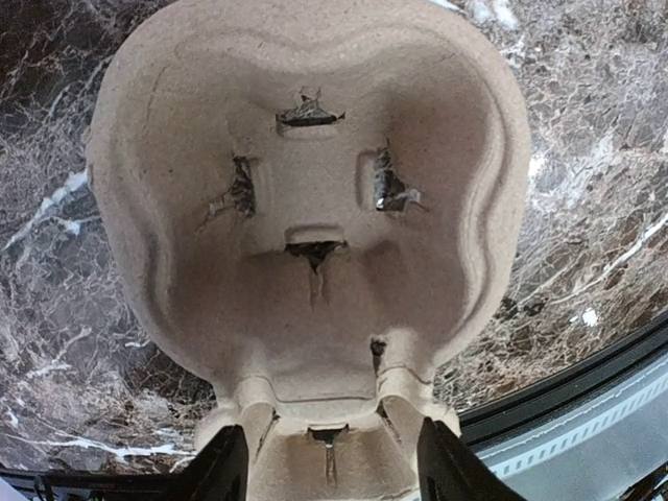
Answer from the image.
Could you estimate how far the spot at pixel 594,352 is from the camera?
~17.4 centimetres
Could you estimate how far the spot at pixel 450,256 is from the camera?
~9.5 centimetres
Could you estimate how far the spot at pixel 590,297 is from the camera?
~15.3 centimetres
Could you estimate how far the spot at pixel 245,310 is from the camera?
~10.7 centimetres
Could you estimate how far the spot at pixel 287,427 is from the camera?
~17.6 centimetres
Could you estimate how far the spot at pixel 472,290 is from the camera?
~9.2 centimetres
